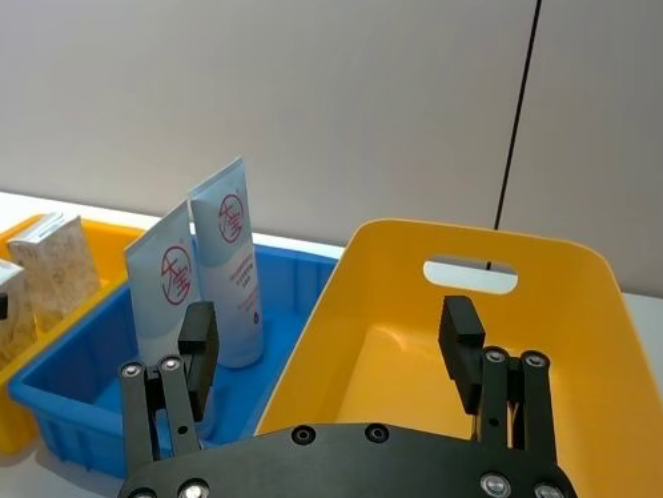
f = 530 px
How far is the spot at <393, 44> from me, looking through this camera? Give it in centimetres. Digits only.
55.3

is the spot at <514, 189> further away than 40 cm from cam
Yes

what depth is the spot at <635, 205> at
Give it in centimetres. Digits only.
57.0

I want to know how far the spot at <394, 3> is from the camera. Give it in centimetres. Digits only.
53.5

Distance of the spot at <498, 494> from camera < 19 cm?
Yes

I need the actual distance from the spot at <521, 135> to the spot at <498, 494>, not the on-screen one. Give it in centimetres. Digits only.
51.5

